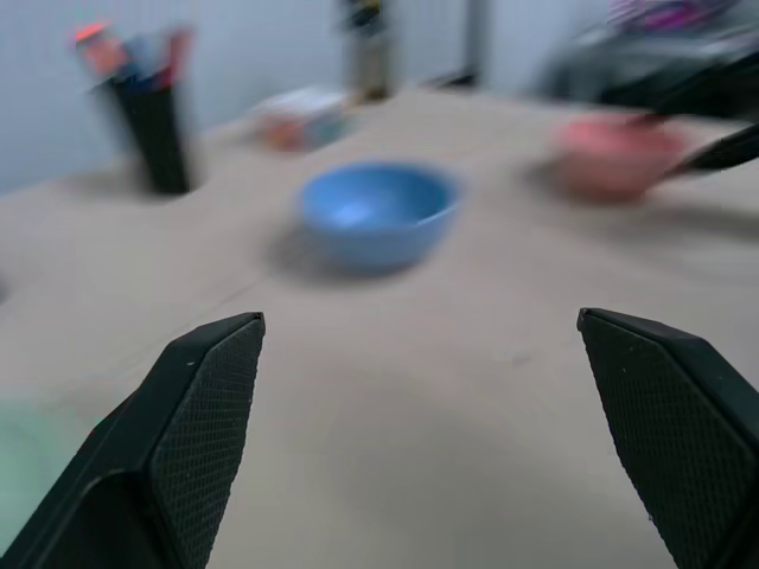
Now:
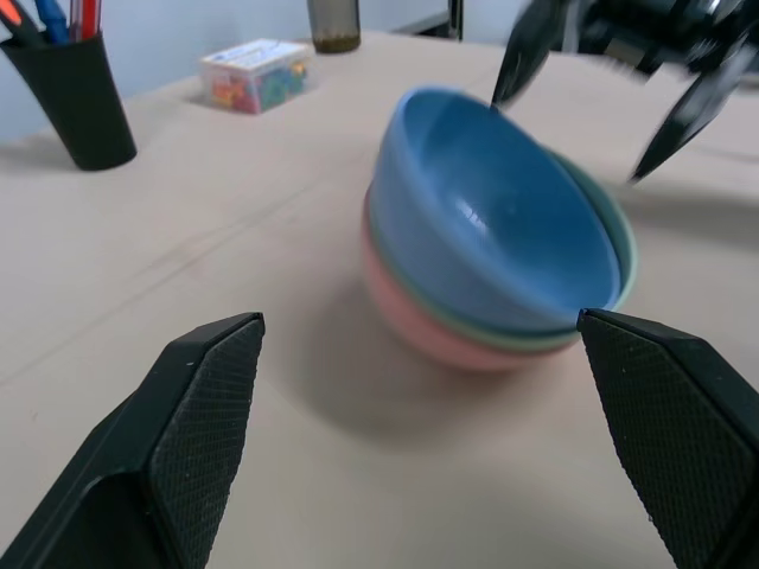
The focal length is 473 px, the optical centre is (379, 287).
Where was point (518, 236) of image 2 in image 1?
moved
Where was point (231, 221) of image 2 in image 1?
[292, 244]
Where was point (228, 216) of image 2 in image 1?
[288, 239]
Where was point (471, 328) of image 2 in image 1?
moved
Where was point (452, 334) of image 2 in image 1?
moved
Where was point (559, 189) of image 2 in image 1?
moved
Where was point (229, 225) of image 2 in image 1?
[290, 247]
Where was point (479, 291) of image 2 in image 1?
moved
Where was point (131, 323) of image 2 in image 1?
hidden
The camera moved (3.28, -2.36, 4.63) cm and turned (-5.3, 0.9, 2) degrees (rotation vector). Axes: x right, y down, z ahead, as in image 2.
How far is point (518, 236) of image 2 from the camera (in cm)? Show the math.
Same point in image 1: it moved, so can't triangulate
Depth by eye ≈ 27.0 cm
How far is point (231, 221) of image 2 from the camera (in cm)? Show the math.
Same point in image 1: (292, 244)
Lens distortion: small
Without the rotation = (292, 244) rotated by (5.3, -0.9, -2) degrees = (281, 202)
Disparity in x = 281 - 231 = 50 px
Pixels from centre = 281 - 379 = -98 px
Depth = (focal length × move right - pixels from centre × move ahead) / disparity = (473 × 3.28 - (-98) × 4.63) / 50 = (1551.44 - (-453.74)) / 50 = 2005.18 / 50 = 40.1 cm
